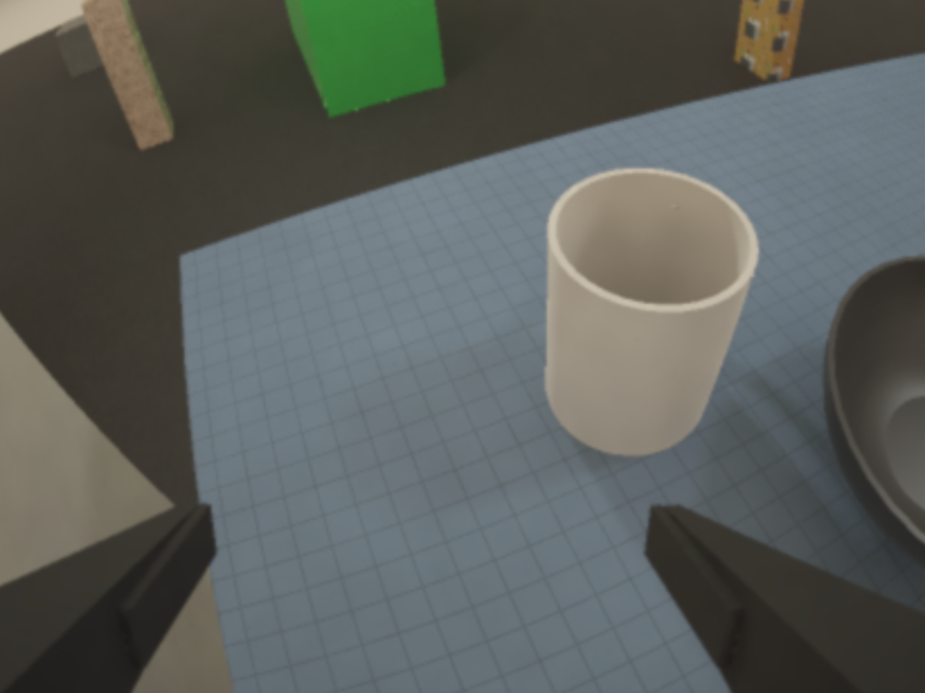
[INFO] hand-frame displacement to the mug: 71 millimeters to the right / 9 millimeters up / 118 millimeters forward.
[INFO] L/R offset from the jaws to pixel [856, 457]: 161 millimeters to the right.
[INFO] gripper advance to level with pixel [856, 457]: 88 millimeters.
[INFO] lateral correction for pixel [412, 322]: Left.
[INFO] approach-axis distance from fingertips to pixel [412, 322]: 246 millimeters.
